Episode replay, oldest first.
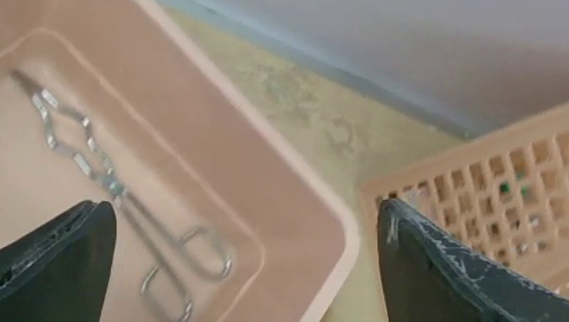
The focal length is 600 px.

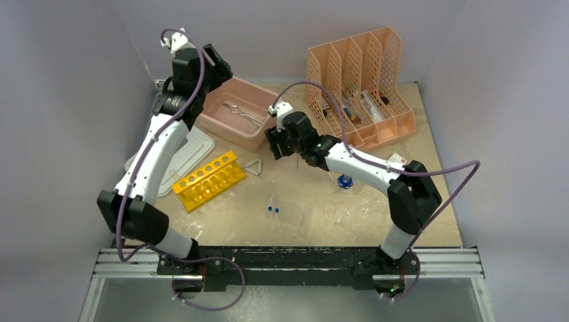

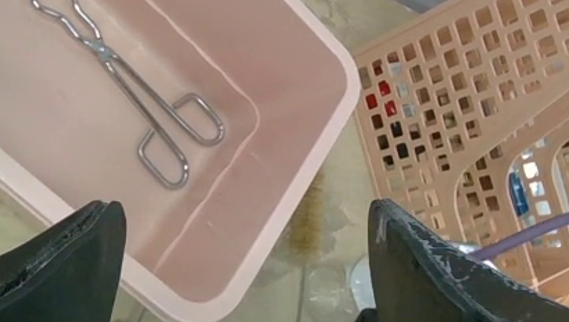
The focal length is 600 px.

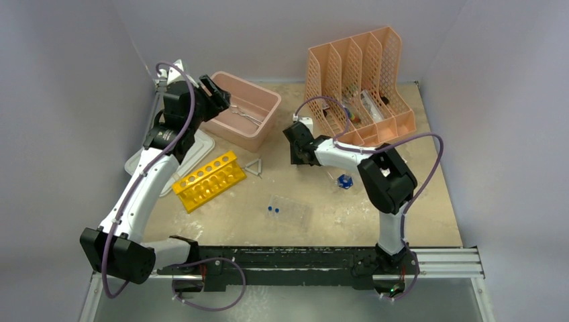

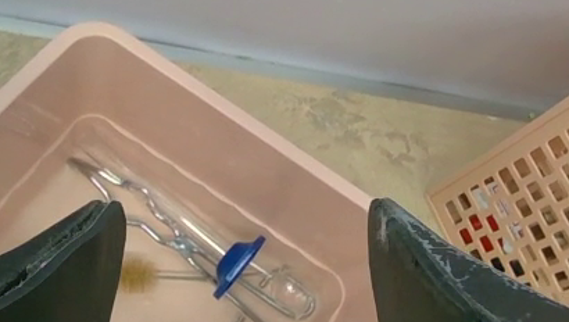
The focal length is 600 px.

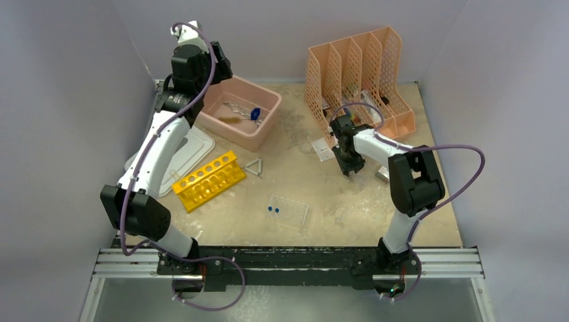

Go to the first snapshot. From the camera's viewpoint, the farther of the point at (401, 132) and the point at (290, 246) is the point at (401, 132).
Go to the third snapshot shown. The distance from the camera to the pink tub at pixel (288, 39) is 412 millimeters.
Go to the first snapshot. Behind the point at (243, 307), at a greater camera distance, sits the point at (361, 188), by 155 millimeters.
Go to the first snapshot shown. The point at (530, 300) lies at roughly 86 millimeters from the camera.
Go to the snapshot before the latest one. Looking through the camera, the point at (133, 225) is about 483 millimeters away.
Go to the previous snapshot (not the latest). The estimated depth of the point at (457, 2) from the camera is 511 millimeters.
